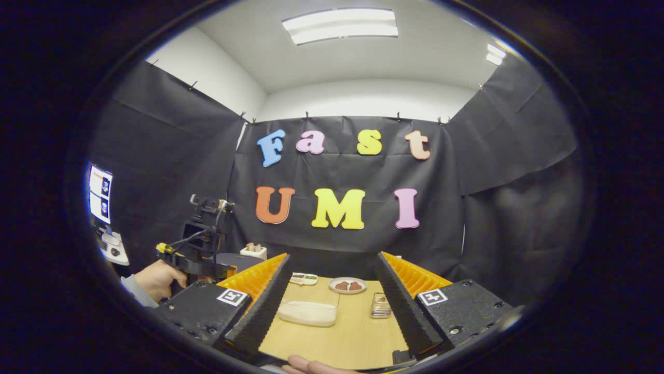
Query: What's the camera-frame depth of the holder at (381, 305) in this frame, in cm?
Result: 43.0
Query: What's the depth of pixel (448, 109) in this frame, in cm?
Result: 176.2
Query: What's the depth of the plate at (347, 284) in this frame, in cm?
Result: 76.7
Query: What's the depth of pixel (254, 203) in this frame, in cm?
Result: 120.4
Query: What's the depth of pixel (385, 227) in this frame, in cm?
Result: 105.4
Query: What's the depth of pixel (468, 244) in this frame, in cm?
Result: 81.8
